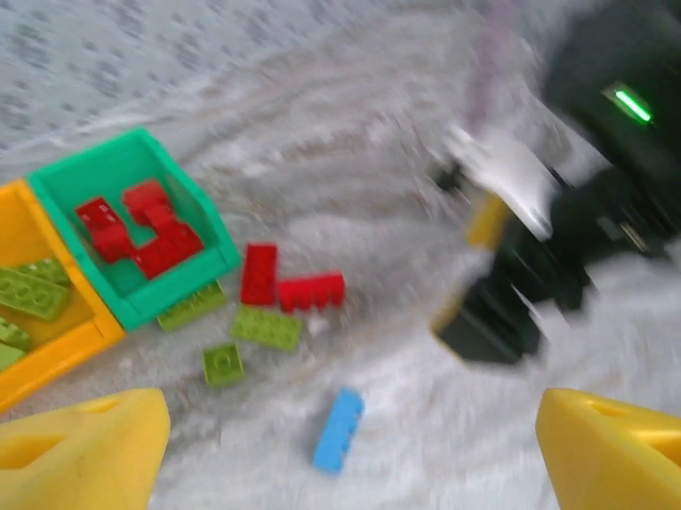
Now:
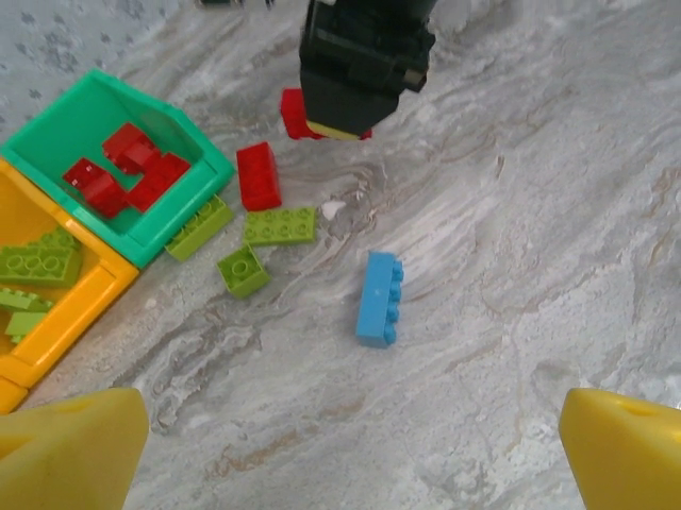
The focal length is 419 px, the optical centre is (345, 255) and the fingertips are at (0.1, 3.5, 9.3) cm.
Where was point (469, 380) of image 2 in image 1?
out of view
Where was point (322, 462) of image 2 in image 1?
out of view
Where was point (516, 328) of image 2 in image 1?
[443, 487]
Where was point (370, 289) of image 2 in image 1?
[334, 421]
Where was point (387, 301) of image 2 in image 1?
[345, 436]
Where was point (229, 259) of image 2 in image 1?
[214, 351]
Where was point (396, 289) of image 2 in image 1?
[354, 426]
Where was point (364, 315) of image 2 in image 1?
[323, 443]
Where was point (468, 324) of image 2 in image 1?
[405, 471]
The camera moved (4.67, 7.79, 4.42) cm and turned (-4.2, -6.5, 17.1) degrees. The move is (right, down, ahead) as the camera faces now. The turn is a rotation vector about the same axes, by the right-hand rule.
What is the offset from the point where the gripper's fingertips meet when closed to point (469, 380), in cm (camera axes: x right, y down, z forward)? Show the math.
Same point in image 1: out of view, so can't triangulate
Depth by eye ≈ 28.4 cm
Right of the camera ≈ 8.5 cm
Down from the camera ≈ 8.6 cm
From the fingertips = (right, down, depth) − fingertips = (8.5, 8.6, 28.4) − (0.1, 3.5, 9.3) = (8.4, 5.1, 19.1) cm
Is that point where the fingertips would close? no
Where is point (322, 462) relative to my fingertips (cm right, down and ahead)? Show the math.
Same point in image 1: out of view, so can't triangulate
Depth by eye ≈ 27.9 cm
Right of the camera = (x − centre x) × depth ÷ focal length = (322 − 345) × 27.9 ÷ 419 = -1.5 cm
Down from the camera = (y − centre y) × depth ÷ focal length = (462 − 255) × 27.9 ÷ 419 = 13.8 cm
From the fingertips = (right, down, depth) − fingertips = (-1.5, 13.8, 27.9) − (0.1, 3.5, 9.3) = (-1.6, 10.3, 18.6) cm
Is that point where the fingertips would close? no
